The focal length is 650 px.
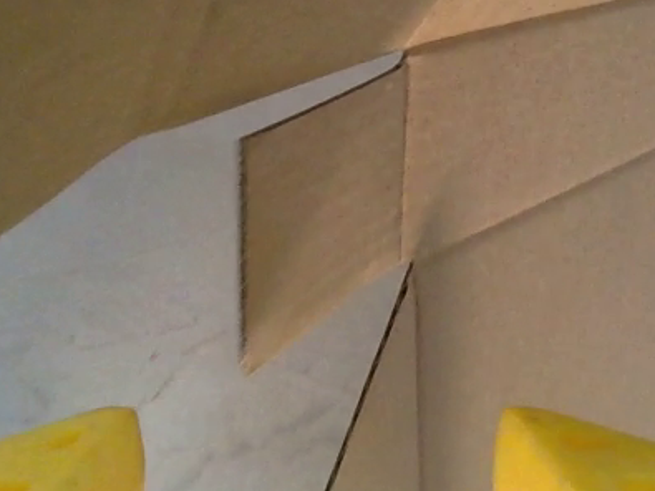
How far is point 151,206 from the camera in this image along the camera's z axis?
0.666 ft

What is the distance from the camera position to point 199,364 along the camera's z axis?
20.7cm

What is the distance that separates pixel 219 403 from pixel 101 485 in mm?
131

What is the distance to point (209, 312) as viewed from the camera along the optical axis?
0.208 m

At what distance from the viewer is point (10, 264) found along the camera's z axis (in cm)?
19.0

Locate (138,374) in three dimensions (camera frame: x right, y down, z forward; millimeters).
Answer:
(-58, 39, 201)

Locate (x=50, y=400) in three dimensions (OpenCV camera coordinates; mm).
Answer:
(-82, 46, 193)

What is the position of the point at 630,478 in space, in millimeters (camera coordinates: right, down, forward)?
(33, 25, 74)

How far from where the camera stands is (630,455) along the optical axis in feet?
0.253

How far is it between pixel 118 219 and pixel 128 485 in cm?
12.3

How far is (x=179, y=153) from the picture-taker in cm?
20.6

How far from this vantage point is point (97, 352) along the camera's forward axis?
0.198 metres

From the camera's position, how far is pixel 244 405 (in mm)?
212

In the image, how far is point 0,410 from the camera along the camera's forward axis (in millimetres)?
189
